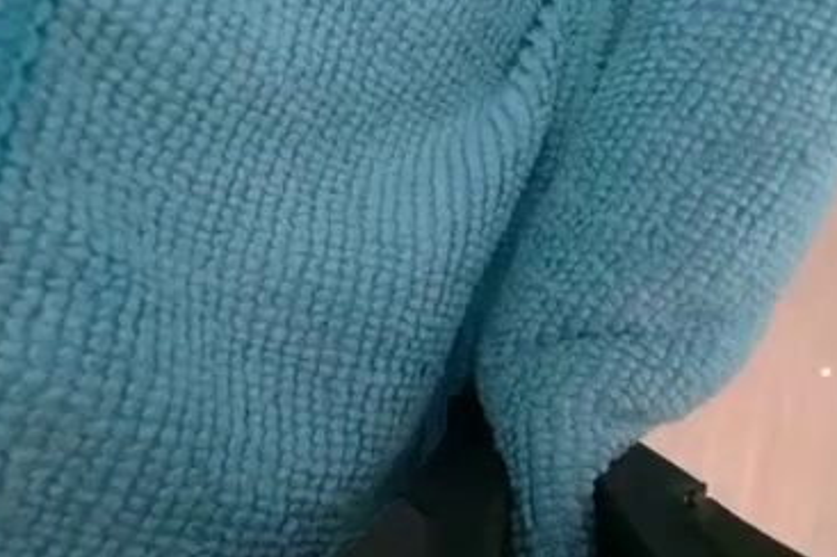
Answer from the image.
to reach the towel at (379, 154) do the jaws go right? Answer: nope
